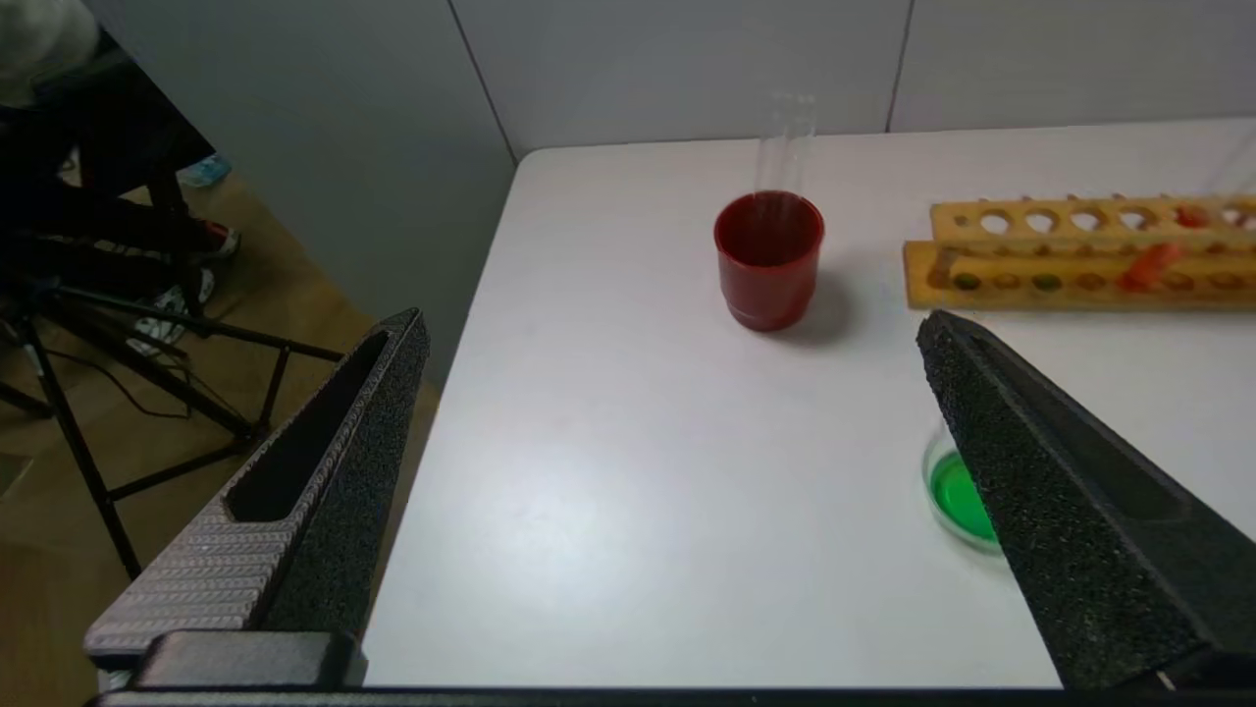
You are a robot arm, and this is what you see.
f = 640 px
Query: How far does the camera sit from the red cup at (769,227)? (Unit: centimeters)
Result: About 52.3 centimeters.
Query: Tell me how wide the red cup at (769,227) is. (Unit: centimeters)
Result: Looks like 7.0 centimeters.
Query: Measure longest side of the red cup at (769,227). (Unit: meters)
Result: Probably 0.111 meters.
